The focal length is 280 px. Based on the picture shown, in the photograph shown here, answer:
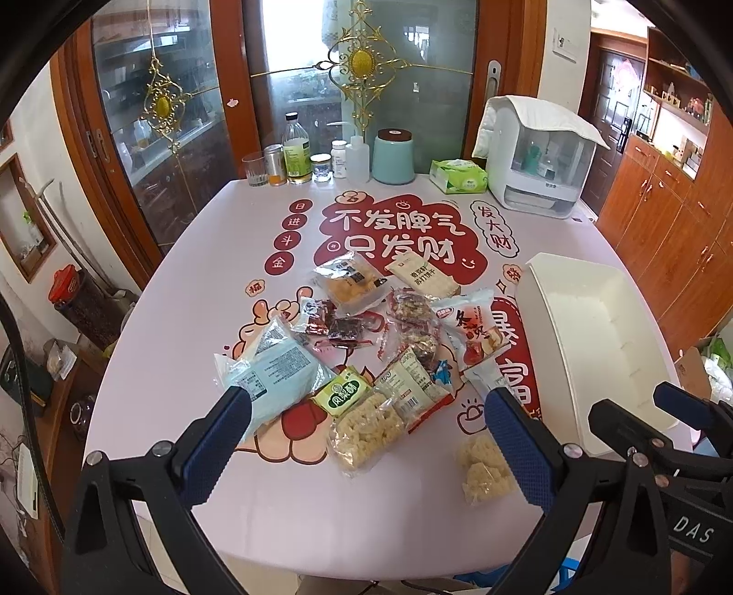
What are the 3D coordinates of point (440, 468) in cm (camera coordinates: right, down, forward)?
(8.7, 18.3, 28.0)

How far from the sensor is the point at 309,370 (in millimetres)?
337

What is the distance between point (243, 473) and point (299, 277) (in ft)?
1.059

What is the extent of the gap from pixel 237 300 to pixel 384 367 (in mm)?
269

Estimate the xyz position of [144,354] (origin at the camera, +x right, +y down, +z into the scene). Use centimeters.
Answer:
(-37.7, 7.6, 37.0)

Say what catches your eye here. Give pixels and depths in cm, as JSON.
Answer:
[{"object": "green-labelled pastry", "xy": [342, 392], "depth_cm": 32.6}, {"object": "teal canister", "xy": [393, 158], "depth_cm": 62.5}, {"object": "green tissue pack", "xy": [458, 176], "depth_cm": 62.1}, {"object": "white covered dish rack", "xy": [536, 160], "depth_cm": 50.8}, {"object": "red jujube bag", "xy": [472, 330], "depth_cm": 33.4}, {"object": "rice crisp bar", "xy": [367, 430], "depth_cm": 28.4}]

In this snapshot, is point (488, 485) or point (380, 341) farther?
point (380, 341)

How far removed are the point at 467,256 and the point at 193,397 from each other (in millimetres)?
524

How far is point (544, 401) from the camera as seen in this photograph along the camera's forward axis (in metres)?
0.304

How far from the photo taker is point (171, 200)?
1.130 m

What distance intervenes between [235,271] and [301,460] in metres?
0.360

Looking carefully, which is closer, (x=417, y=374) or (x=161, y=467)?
(x=161, y=467)

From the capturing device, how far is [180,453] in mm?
63

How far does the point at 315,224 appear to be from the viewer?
1.870 feet

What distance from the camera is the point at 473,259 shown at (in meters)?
0.500

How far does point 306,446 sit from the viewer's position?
29.9 centimetres

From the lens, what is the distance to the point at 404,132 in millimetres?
611

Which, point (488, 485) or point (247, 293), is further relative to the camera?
point (247, 293)
